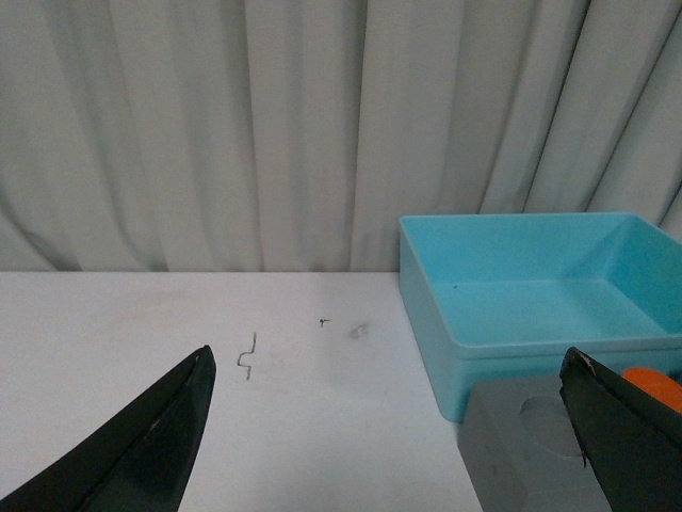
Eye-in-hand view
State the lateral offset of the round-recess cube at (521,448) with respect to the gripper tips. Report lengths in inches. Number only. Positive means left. -4.3
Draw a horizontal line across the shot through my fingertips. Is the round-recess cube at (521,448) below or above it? below
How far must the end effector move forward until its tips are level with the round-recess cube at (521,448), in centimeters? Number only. 10.1
